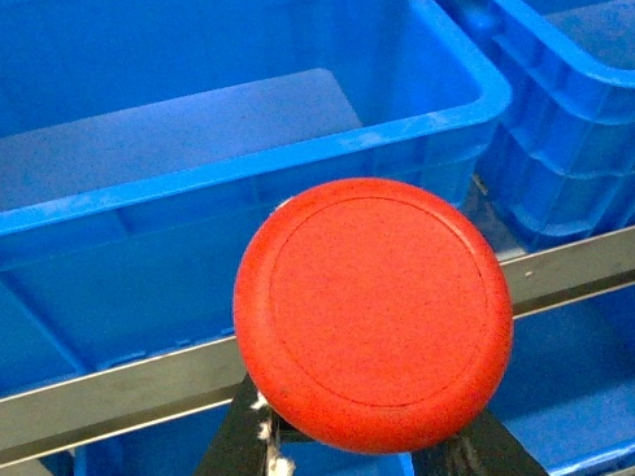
Prompt: farther from camera: the spot at pixel 177,214 than the red round-capped push button seen at 374,314?
Response: yes

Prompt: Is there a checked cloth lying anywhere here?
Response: No, there is no checked cloth in view.

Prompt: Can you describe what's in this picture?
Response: A smooth, round red disc with a dark part beneath it fills the middle of the view, close to the camera. Behind it are several blue plastic bins, with a pale grey or beige rail running diagonally between them.

Prompt: Measured from the camera, is the spot at pixel 13,190 farther than the spot at pixel 370,321?
Response: yes

Prompt: Give the 3D distance separating the spot at pixel 426,356 and the red round-capped push button seen at 374,314. Measure in cm. Just the number.
Response: 0.8

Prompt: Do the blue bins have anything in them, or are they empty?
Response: The parts of the blue bins that can be seen look empty.

Prompt: Is it the case that the spot at pixel 296,107 lies farther from the camera than the spot at pixel 426,356?
Response: yes

